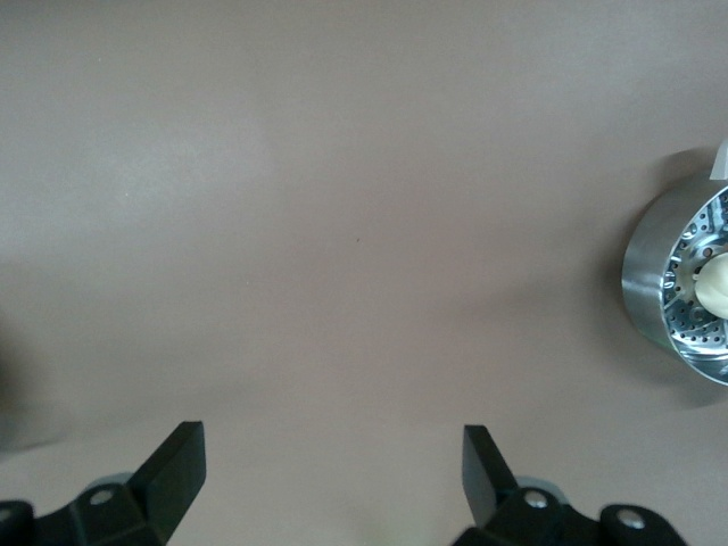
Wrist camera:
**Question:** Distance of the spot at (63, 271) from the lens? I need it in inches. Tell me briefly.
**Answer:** Looks like 21.2 in.

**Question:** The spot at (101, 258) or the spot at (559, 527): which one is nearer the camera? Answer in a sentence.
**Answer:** I'd say the spot at (559, 527).

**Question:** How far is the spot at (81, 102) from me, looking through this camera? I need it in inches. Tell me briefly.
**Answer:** Approximately 19.4 in.

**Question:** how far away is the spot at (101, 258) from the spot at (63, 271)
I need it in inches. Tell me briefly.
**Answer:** About 2.1 in apart.

